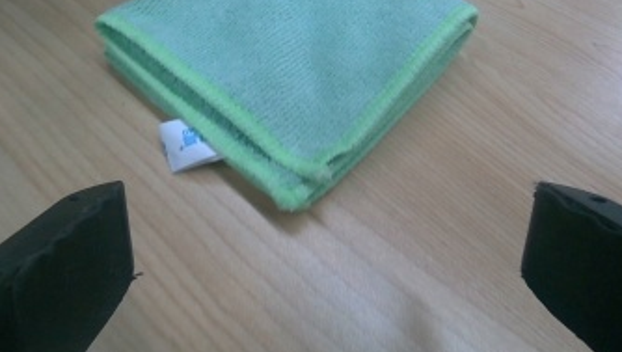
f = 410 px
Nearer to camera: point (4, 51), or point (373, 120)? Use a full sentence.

Of point (4, 51) and point (373, 120), nearest the camera position is point (373, 120).

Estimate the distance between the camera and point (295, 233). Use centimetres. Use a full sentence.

Relative to the camera, point (295, 233) sits at a depth of 15.0cm.

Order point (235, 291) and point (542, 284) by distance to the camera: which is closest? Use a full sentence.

When point (235, 291) and point (542, 284) are compared by distance to the camera, the closer is point (542, 284).

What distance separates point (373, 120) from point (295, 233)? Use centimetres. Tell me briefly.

The estimated distance from point (295, 233) to point (373, 120) is 5.1cm.

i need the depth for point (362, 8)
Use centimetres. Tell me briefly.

The camera depth at point (362, 8) is 16.9cm.

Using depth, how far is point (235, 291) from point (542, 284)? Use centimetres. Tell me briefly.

Taking depth into account, point (235, 291) and point (542, 284) are 9.2cm apart.

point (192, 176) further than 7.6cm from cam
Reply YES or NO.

YES.

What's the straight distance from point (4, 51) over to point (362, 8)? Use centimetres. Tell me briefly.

The distance from point (4, 51) to point (362, 8) is 17.3cm.

